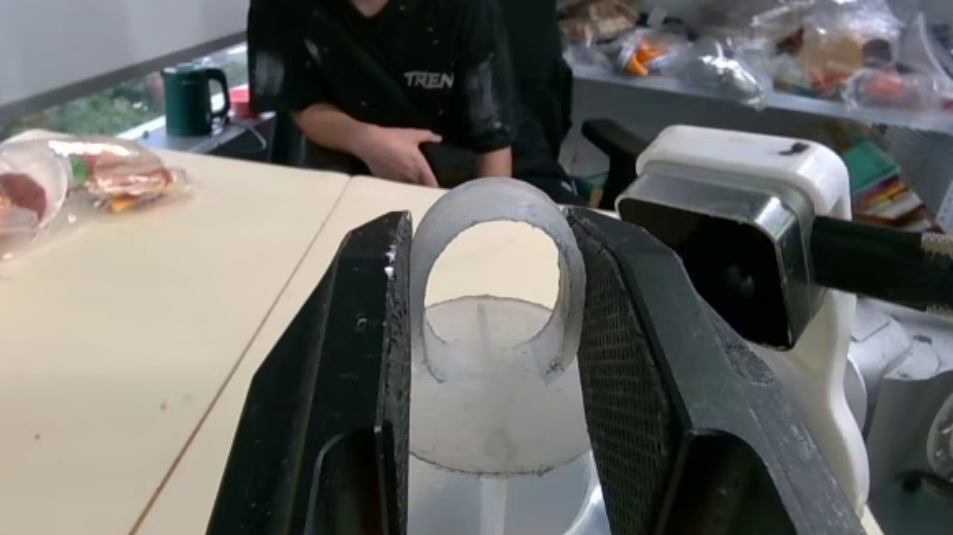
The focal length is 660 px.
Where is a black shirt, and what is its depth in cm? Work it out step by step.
Position in the image: (390, 60)
Edges: (249, 6), (505, 57)
Size in pixels = sqrt((505 - 249)**2 + (57 - 6)**2) = 261 px
Real size ~ 42.1 cm
Distance from the camera = focal length * real size / size in pixels = 660 * 42.1 / 261 = 106.5 cm
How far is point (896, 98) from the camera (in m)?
1.31
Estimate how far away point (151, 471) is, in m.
0.33
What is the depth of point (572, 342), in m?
0.11
